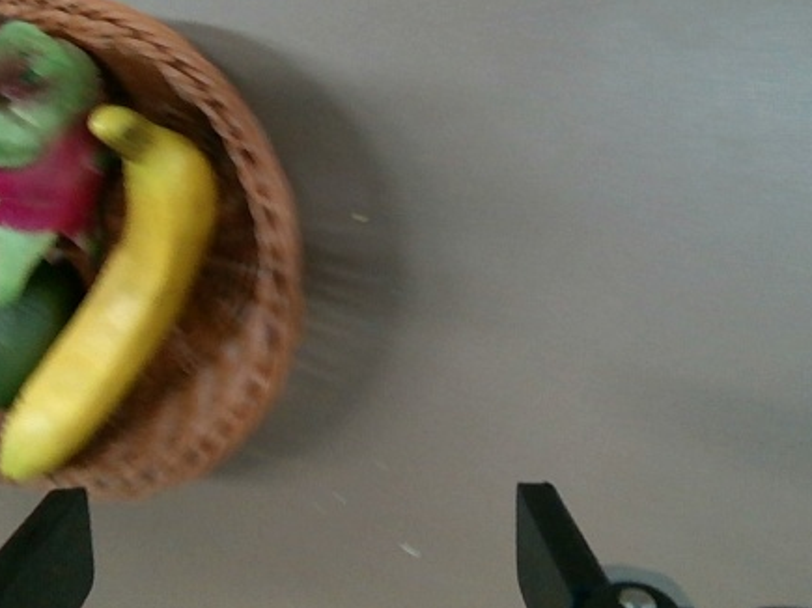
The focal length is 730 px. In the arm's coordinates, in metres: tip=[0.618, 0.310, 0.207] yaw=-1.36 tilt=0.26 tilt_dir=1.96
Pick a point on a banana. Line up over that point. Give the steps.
Banana: pixel (116, 310)
Going straight down, the gripper lands at: (428, 290)
Error right in the image: about -0.134 m
Error up in the image: about 0.000 m
Image right, in the arm's axes = (cos(yaw), sin(yaw)) = (cos(-1.36), sin(-1.36)) = (0.209, -0.978)
Image up, in the arm's axes = (-sin(yaw), cos(yaw)) = (0.978, 0.209)
Move = error right * image right + error up * image up = -0.134 * (0.209, -0.978) + 0.000 * (0.978, 0.209) = (-0.028, 0.131) m
New position = tip + move = (0.618, 0.310) + (-0.028, 0.131) = (0.590, 0.441) m
Distance to move = sqrt((-0.028)^2 + 0.131^2) = 0.134 m
Lined up to begin with (within 0.02 m)? 0.134 >= 0.02, so no
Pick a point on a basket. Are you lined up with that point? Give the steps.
Basket: pixel (258, 329)
Going straight down, the gripper lands at: (428, 290)
Error right in the image: about -0.064 m
Error up in the image: about -0.005 m
Image right, in the arm's axes = (cos(yaw), sin(yaw)) = (cos(-1.36), sin(-1.36)) = (0.209, -0.978)
Image up, in the arm's axes = (-sin(yaw), cos(yaw)) = (0.978, 0.209)
Move = error right * image right + error up * image up = -0.064 * (0.209, -0.978) + (-0.005) * (0.978, 0.209) = (-0.018, 0.062) m
New position = tip + move = (0.618, 0.310) + (-0.018, 0.062) = (0.600, 0.372) m
Distance to move = sqrt((-0.018)^2 + 0.062^2) = 0.065 m
Lined up (within 0.02 m)? 0.065 >= 0.02, so no
